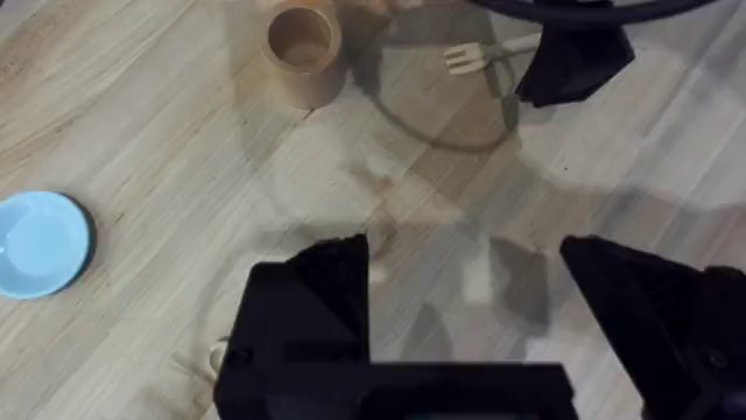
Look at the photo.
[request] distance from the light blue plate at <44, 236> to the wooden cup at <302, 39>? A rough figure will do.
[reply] Roughly 24 cm.
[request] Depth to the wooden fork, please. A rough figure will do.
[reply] Roughly 35 cm.
